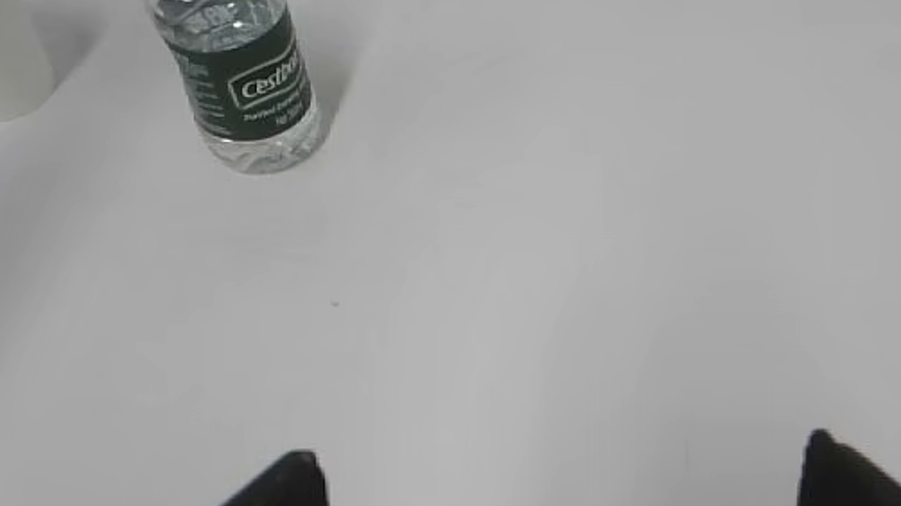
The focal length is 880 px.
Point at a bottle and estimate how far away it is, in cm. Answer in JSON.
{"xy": [236, 67], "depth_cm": 39.0}
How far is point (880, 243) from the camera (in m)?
0.422
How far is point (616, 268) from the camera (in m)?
0.413
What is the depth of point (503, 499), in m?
0.348
